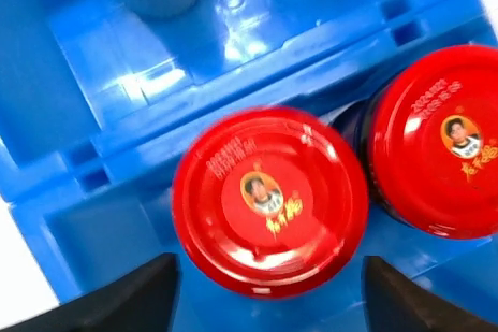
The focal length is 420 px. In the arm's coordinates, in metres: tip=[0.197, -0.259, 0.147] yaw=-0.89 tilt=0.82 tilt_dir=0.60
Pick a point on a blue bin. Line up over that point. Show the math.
Blue bin: at (87, 72)
Spot straight below the gripper: (268, 264)
Offset right in the picture: about -0.108 m
Offset up in the picture: about 0.100 m
Picture right, in the arm's axes = (cos(yaw), sin(yaw)) = (cos(-0.89), sin(-0.89)) = (0.629, -0.777)
Picture up, in the arm's axes = (-sin(yaw), cos(yaw)) = (0.777, 0.629)
Move = offset right * picture right + offset up * picture up = -0.108 * (0.629, -0.777) + 0.100 * (0.777, 0.629) = (0.010, 0.147) m
Target = tip + move = (0.197, -0.259) + (0.010, 0.147) = (0.207, -0.112) m
Length of the move = sqrt(0.010^2 + 0.147^2) = 0.147 m
Already lined up (within 0.02 m)? 0.147 >= 0.02, so no
